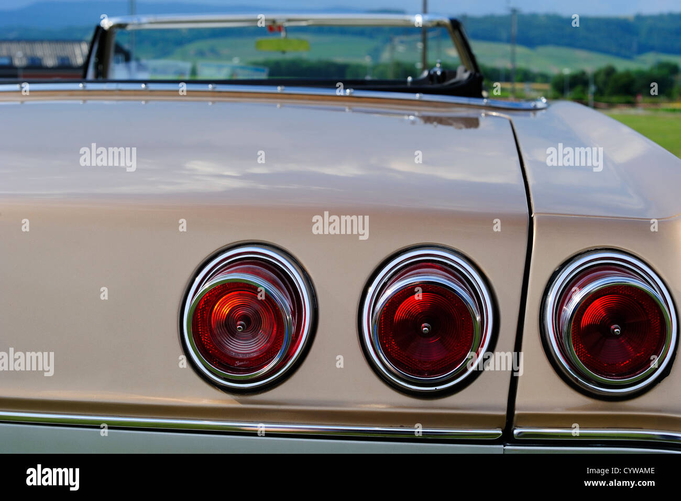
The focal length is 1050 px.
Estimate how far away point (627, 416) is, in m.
1.091
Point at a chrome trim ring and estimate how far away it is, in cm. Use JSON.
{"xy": [385, 293], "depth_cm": 107.5}
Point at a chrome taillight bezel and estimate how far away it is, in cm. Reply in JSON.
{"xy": [218, 278], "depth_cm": 107.0}
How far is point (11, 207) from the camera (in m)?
1.100
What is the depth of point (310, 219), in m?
1.085
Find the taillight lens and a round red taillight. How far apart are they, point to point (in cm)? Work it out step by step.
Taillight lens: pixel (248, 317), depth ≈ 108.7 cm
Round red taillight: pixel (426, 320), depth ≈ 108.4 cm
Difference in the image plane ≈ 18.4 cm
Depth difference = 108.7 − 108.4 = 0.3 cm
Distance = √(difference in the image plane² + depth difference²) = √(18.4² + 0.3²) = 18.4 cm
